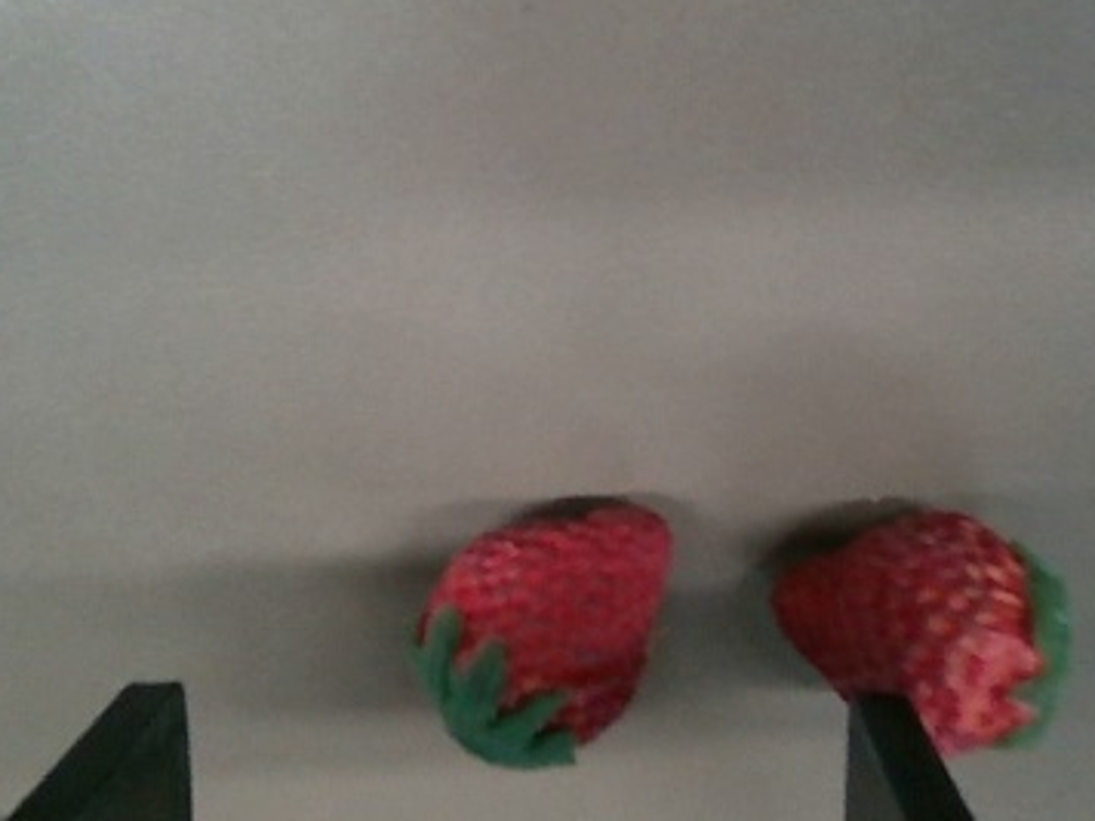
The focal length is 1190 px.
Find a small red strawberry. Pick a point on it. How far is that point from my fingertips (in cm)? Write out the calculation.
Where the fingertips would meet: pixel (529, 721), depth ~ 16.4 cm
Small red strawberry: pixel (924, 607), depth ~ 15.7 cm
Forward = object depth - fingertip depth = 15.7 - 16.4 = -0.7 cm
Right of the fingertips ~ 5.3 cm
Down from the fingertips ~ -1.7 cm
Distance = sqrt(forward**2 + right**2 + down**2) = sqrt((-0.7)**2 + 5.3**2 + (-1.7)**2) = 5.6 cm
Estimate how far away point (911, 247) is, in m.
0.163
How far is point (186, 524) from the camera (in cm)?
17.6
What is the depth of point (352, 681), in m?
0.184
